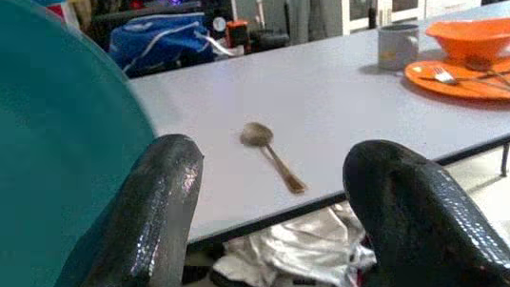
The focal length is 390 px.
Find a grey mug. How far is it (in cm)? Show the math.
Pixel: (398, 44)
Opposite edges: (378, 46), (419, 46)
Size in the image = 419 - 378 = 41 px
Actual size: about 7.5 cm
Distance from the camera = focal length * actual size / size in the image = 390 * 7.5 / 41 = 71.3 cm
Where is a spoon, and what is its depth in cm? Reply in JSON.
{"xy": [270, 152], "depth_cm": 49.7}
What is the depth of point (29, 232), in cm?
17.7
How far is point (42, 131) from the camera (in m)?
0.183
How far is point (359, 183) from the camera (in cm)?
9.4
